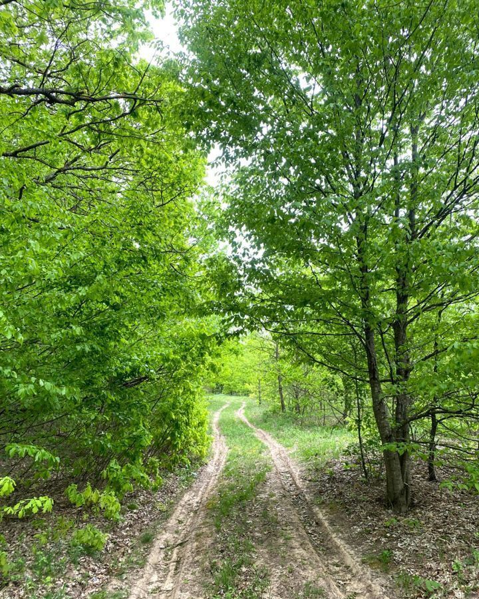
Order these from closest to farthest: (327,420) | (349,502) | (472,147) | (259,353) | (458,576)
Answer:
(458,576)
(472,147)
(349,502)
(327,420)
(259,353)

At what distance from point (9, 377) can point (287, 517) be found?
6.71m

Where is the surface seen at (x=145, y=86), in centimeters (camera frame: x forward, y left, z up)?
(643, 187, 424)

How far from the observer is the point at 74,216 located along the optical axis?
5367 millimetres

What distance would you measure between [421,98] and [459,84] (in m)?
0.54

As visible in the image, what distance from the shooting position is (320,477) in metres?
9.90

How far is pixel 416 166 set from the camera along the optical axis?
4996 mm

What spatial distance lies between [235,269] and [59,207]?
11.2 feet

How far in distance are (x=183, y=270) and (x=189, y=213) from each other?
2.08m

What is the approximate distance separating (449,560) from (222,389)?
162 feet

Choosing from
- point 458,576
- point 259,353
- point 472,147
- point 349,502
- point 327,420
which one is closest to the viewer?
point 458,576

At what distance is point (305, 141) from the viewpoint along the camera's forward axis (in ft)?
17.7

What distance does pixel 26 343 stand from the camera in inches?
193

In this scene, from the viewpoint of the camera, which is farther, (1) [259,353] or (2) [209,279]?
(1) [259,353]

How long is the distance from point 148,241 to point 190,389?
4.71m

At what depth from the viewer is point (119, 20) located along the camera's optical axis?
5.28m

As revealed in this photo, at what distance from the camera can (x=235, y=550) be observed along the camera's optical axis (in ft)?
20.5

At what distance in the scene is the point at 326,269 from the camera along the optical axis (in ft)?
21.4

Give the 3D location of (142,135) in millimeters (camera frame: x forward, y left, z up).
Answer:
(7199, 2169, 3650)

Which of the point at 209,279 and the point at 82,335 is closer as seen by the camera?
the point at 82,335

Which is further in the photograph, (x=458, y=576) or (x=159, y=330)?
(x=159, y=330)

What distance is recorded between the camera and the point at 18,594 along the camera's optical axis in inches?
191

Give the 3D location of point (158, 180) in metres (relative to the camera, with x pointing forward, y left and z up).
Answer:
(8.42, 2.10, 3.11)
